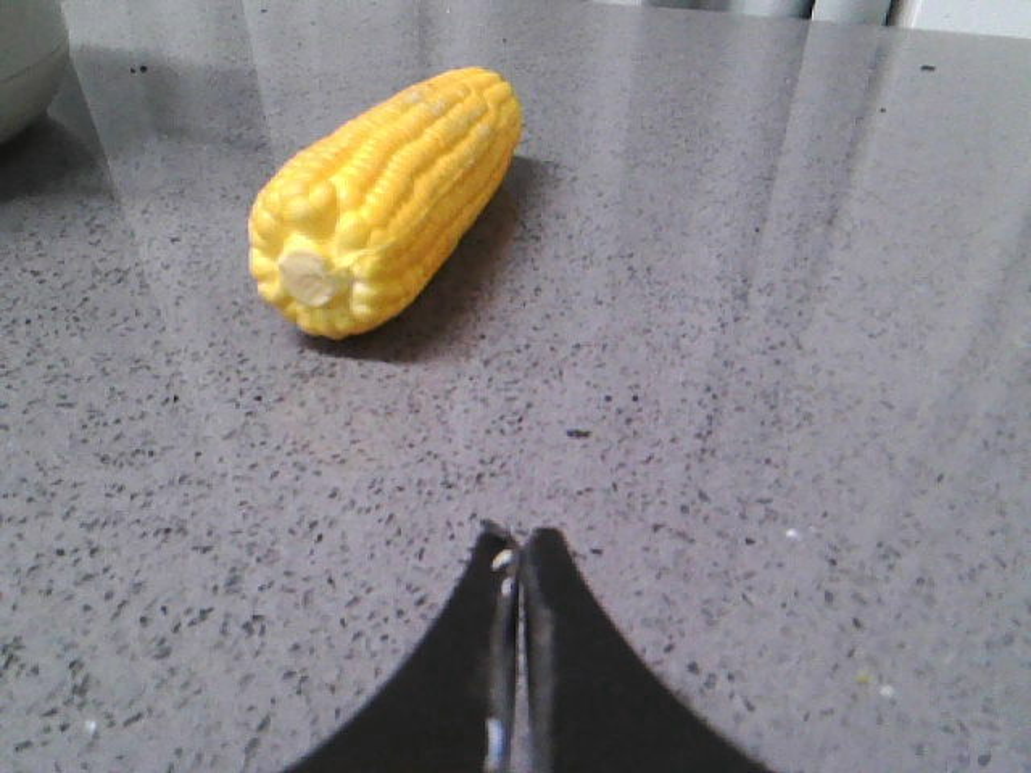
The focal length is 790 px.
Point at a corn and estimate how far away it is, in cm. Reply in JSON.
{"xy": [356, 224], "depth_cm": 20.3}
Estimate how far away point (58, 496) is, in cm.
18.1
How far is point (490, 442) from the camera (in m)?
0.20
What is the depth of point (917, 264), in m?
0.29
